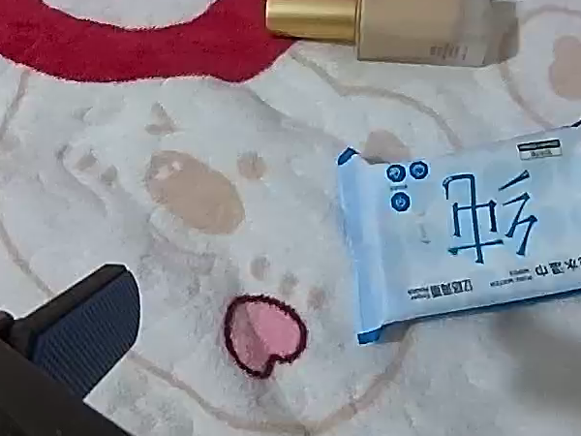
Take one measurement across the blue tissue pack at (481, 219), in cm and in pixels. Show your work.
True span ~ 6.6 cm
Edges: (472, 148), (493, 306)
Span in the image = sqrt((493 - 472)**2 + (306 - 148)**2) = 159 px
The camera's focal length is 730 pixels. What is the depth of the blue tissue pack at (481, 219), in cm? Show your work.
Distance = focal length * true span / span in the image = 730 * 6.6 / 159 = 30.3 cm
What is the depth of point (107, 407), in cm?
26.3
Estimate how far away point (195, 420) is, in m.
0.265
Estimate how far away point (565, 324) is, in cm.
28.5
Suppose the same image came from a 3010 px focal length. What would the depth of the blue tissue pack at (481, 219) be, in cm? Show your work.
Distance = focal length * true span / span in the image = 3010 * 6.6 / 159 = 124.9 cm
